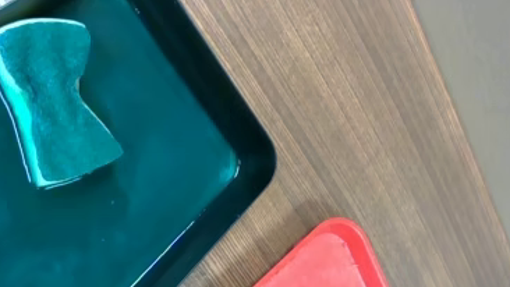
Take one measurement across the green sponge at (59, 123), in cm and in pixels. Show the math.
Actual span ≈ 8.9 cm
Opposite edges: (29, 20), (76, 181)
Span in the image = √((76 - 29)² + (181 - 20)²) = 168 px
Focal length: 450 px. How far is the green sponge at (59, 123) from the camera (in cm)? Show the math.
Distance from the camera = focal length · actual span / span in the image = 450 · 8.9 / 168 = 23.8 cm
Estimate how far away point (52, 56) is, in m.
0.25
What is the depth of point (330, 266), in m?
0.42
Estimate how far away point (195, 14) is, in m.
0.34
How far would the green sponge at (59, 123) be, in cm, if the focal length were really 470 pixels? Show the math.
Distance from the camera = focal length · actual span / span in the image = 470 · 8.9 / 168 = 24.9 cm
